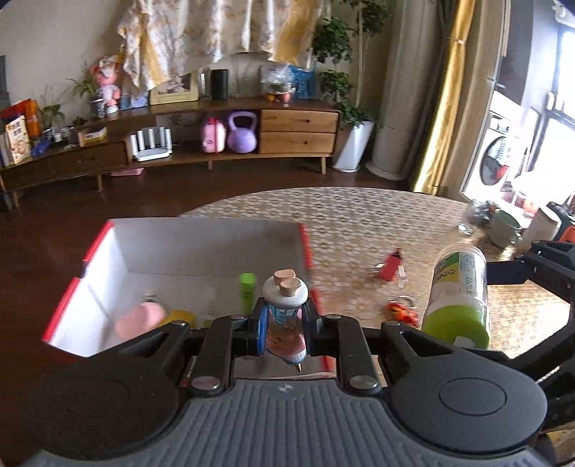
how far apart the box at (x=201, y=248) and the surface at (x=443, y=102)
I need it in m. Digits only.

1.72

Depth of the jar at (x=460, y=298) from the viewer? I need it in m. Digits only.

0.12

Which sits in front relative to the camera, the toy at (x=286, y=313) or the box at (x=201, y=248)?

toy

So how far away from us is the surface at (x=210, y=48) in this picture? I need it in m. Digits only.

1.25

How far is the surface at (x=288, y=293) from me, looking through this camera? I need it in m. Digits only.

0.14

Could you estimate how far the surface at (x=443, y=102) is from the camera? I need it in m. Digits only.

1.33

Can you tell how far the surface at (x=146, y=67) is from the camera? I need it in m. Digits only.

1.22

